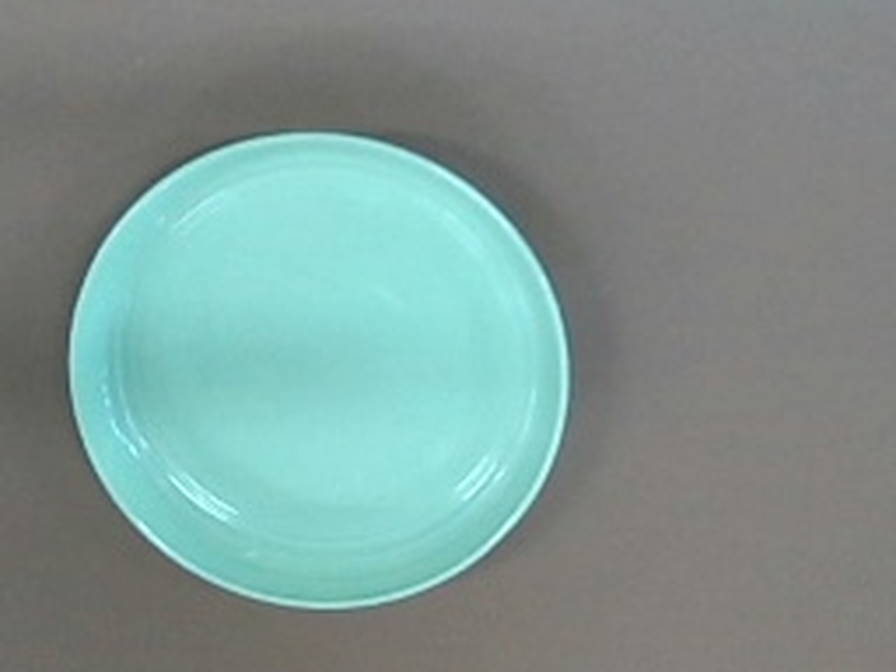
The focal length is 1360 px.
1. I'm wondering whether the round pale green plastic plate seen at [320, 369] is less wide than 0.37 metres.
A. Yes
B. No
A. Yes
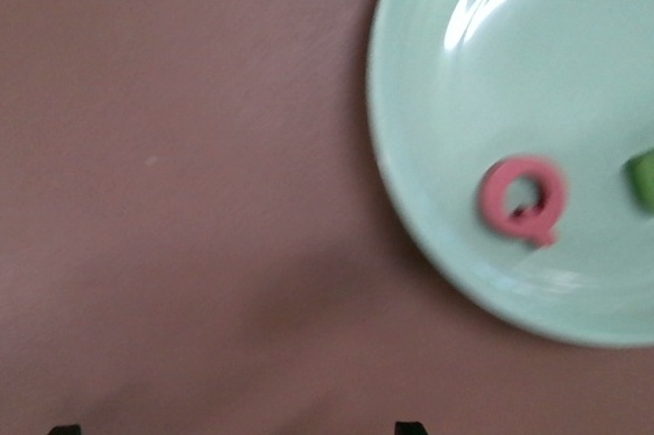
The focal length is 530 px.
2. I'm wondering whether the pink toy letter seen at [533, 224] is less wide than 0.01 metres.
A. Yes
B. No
B. No
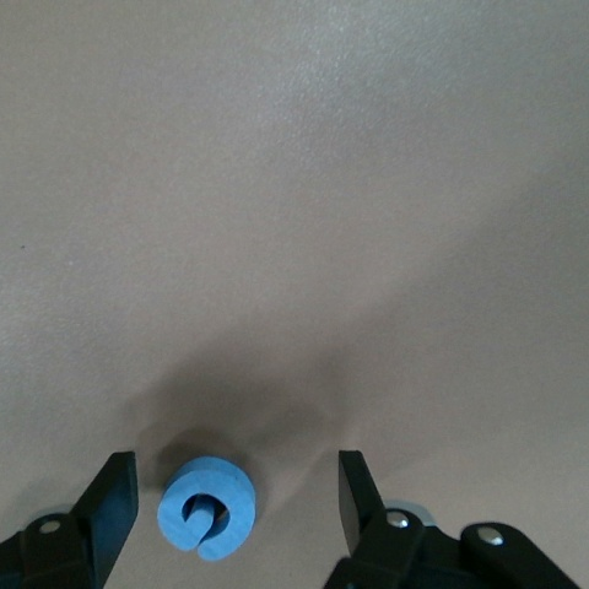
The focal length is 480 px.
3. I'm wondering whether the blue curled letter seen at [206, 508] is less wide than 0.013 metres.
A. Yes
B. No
B. No
